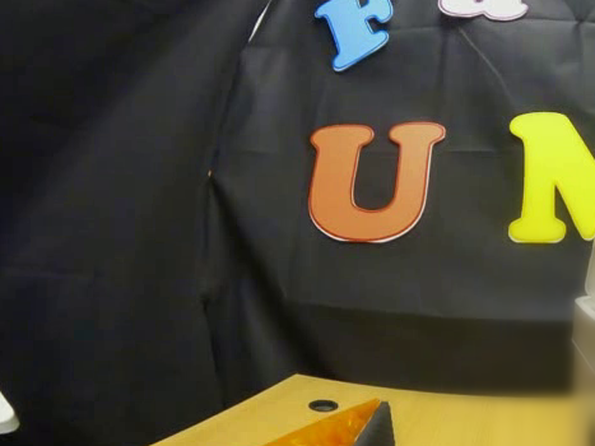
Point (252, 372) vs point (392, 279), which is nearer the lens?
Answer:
Point (392, 279).
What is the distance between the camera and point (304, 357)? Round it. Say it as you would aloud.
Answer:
Thirty-three inches.
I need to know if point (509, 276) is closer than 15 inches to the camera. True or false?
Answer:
False.
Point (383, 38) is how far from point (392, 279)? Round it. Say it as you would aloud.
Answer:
Twenty-five inches.
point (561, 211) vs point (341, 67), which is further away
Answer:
Point (341, 67).
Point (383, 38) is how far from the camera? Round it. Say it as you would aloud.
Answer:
Thirty-five inches.
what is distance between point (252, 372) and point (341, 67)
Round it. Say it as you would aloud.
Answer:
Thirty-two inches.
